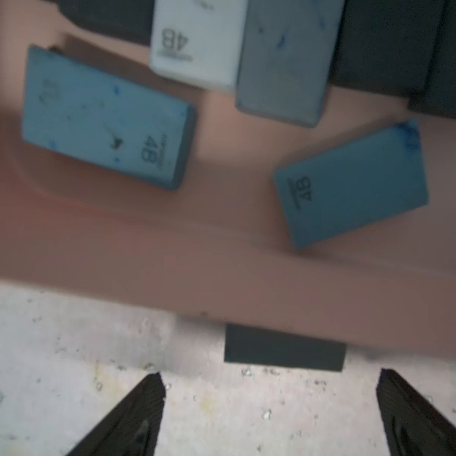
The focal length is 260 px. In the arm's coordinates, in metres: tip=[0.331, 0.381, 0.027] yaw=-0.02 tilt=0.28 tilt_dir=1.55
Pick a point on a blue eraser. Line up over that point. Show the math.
Blue eraser: pixel (106, 118)
Going straight down, the gripper lands at: (265, 373)
Gap right in the picture: about -0.048 m
Gap up in the picture: about 0.084 m
Picture right, in the arm's axes = (cos(yaw), sin(yaw)) = (cos(-0.02), sin(-0.02)) = (1.000, -0.020)
Picture up, in the arm's axes = (-sin(yaw), cos(yaw)) = (0.020, 1.000)
Move = gap right * picture right + gap up * picture up = -0.048 * (1.000, -0.020) + 0.084 * (0.020, 1.000) = (-0.046, 0.085) m
New position = tip + move = (0.331, 0.381) + (-0.046, 0.085) = (0.285, 0.466) m
Length of the move = sqrt((-0.046)^2 + 0.085^2) = 0.097 m
Lined up to begin with (within 0.02 m)? 0.097 >= 0.02, so no
